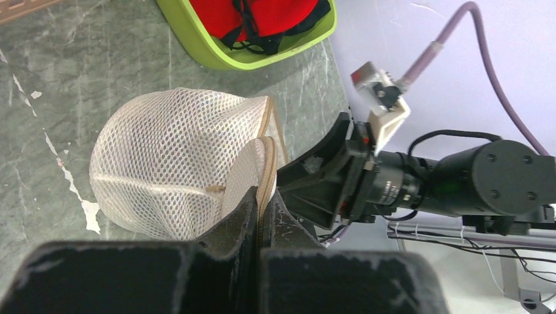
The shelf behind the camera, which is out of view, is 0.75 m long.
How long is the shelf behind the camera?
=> The shelf is 0.75 m long.
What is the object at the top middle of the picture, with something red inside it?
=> A green tub
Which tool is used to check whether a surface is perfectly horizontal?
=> A spirit level
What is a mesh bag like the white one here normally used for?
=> It is normally used to hold laundry, often while it is being washed.
Estimate the camera's range to the table near (79, 72). Tell me briefly.
=> The depth is 30.2 cm.
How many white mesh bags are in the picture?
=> There is one white mesh bag.
